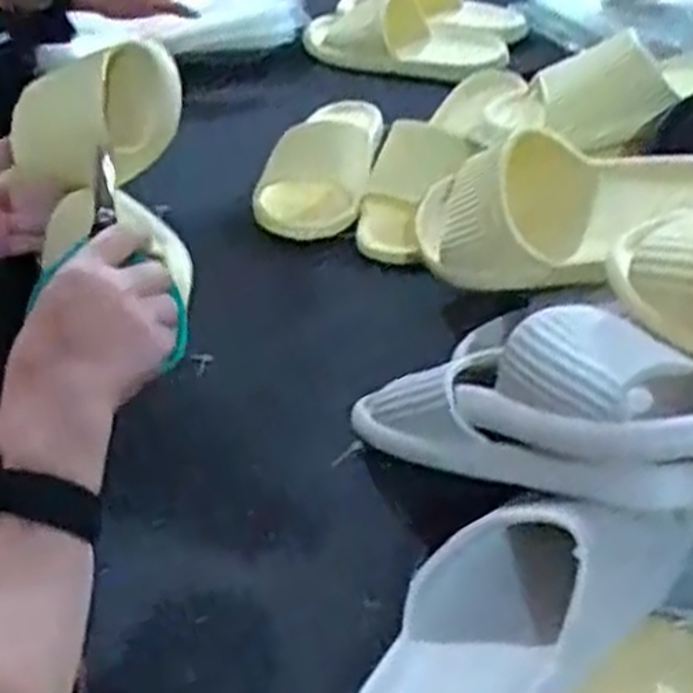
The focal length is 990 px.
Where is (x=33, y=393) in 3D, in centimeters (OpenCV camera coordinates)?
(-17.3, 2.6, 54.9)

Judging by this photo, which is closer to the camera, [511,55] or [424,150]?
[424,150]

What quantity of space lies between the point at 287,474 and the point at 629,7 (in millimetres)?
795

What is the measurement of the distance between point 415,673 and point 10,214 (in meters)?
0.43

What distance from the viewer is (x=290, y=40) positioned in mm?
1257

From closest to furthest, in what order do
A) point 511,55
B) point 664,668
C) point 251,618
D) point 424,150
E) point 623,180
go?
point 664,668
point 251,618
point 623,180
point 424,150
point 511,55

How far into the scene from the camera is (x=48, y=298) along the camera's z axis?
559 millimetres

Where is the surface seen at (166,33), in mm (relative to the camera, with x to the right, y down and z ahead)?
(-213, -371, 1161)

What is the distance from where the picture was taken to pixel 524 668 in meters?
0.46

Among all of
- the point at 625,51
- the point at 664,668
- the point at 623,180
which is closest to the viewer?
the point at 664,668

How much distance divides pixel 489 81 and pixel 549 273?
343 mm

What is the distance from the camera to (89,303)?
0.56 metres

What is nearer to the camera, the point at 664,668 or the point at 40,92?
the point at 664,668

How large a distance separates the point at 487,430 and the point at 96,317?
0.23 m

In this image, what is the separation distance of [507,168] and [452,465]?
10.00 inches

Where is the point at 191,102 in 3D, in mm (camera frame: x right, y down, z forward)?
(-174, -273, 1100)

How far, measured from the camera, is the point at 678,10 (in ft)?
3.89

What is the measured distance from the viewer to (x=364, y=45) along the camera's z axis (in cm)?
116.4

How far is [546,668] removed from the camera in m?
0.45

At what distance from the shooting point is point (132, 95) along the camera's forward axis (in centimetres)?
70.2

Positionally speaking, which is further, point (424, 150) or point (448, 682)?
point (424, 150)

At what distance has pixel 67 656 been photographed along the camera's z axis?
1.581 ft

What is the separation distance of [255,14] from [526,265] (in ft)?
2.22
